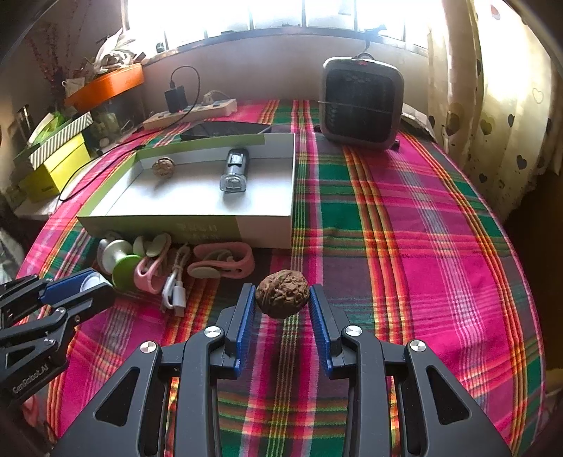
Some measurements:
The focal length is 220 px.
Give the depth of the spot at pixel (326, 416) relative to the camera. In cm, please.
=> Around 8.9 centimetres.
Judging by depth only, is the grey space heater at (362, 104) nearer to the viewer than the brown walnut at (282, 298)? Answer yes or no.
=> No.
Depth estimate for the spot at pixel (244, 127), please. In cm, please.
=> About 32.9 centimetres from the camera.
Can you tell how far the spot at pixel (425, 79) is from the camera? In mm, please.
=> Somewhere near 384 millimetres.
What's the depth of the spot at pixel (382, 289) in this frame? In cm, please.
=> Maybe 14.2 centimetres.
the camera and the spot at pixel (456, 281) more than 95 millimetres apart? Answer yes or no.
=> Yes.
